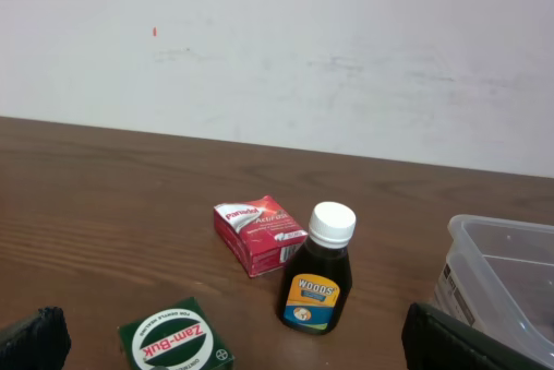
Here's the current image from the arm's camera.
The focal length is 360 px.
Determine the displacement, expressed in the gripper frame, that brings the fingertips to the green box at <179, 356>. left: 0.032 m; down: 0.128 m; forward: 0.095 m
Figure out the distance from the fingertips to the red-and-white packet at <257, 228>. 0.258 m
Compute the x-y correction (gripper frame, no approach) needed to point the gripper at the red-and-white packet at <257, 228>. right: 0.030 m; down: 0.110 m
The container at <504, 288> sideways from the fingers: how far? right: 0.163 m
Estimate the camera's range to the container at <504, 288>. 0.206 m
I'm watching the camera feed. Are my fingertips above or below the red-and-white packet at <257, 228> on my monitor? below
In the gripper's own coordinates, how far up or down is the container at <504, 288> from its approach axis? down: 0.067 m
